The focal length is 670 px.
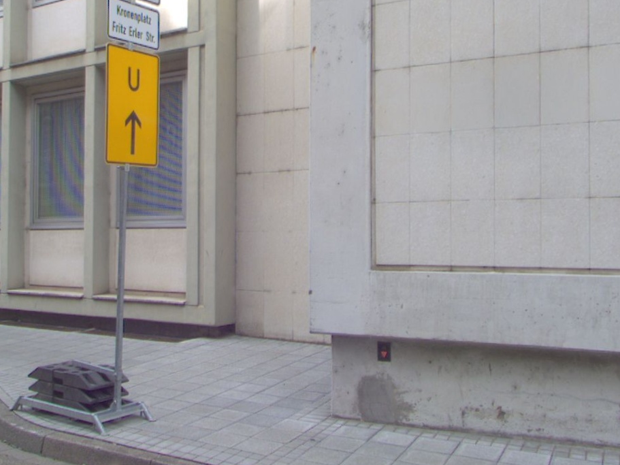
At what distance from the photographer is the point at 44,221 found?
1086 cm

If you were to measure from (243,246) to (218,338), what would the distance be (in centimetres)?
130

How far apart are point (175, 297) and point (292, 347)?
2019 millimetres

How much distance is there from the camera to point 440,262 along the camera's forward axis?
525cm

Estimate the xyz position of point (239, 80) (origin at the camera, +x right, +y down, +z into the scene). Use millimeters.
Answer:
(-1021, -2089, 9490)

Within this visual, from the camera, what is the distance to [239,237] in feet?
31.1

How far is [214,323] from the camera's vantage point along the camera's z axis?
901 centimetres

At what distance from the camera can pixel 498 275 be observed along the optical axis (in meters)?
5.11

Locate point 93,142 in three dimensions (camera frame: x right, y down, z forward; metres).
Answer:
(-3.36, -1.34, 10.00)

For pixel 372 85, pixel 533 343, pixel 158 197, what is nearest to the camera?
pixel 533 343

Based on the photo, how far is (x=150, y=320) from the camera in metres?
9.45

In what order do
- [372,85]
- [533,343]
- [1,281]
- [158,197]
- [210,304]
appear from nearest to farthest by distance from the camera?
[533,343] < [372,85] < [210,304] < [158,197] < [1,281]

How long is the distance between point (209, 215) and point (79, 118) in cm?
369

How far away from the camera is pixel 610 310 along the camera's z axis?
192 inches

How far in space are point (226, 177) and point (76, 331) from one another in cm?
326

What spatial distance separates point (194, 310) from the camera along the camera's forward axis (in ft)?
30.1

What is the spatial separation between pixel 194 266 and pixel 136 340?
1273 mm

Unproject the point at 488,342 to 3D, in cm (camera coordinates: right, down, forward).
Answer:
(126, 76, 508)

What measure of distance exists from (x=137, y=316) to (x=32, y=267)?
8.87 feet

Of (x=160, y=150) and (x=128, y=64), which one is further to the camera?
(x=160, y=150)

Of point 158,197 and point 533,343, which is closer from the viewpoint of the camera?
point 533,343

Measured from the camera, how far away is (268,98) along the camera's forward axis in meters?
9.30

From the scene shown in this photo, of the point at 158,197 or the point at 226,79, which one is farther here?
the point at 158,197
